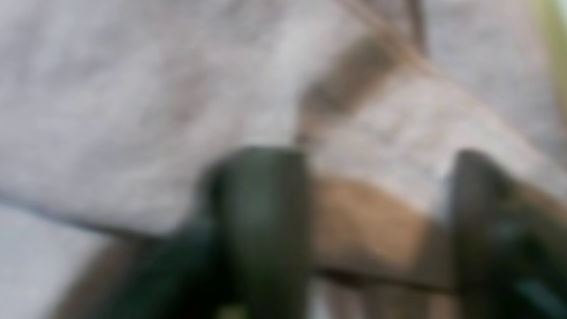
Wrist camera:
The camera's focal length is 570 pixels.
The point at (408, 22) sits 0.106 m from the camera.
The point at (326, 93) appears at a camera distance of 0.106 m.
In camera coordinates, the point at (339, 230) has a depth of 0.103 m.
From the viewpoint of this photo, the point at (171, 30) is 0.109 m away.
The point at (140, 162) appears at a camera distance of 0.110 m.
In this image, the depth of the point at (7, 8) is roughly 0.114 m.
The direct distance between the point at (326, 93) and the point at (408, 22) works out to 0.020 m.
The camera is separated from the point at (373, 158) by 0.105 m.
